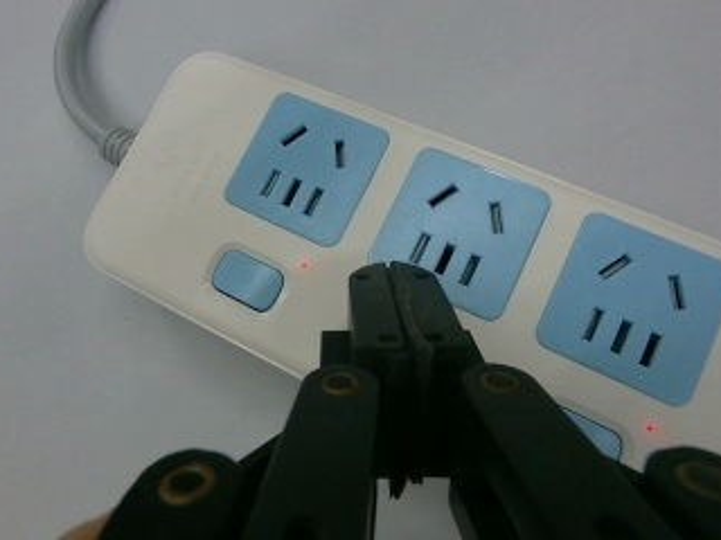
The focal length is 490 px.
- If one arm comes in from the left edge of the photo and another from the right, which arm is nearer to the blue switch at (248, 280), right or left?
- left
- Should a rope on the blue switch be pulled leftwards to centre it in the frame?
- no
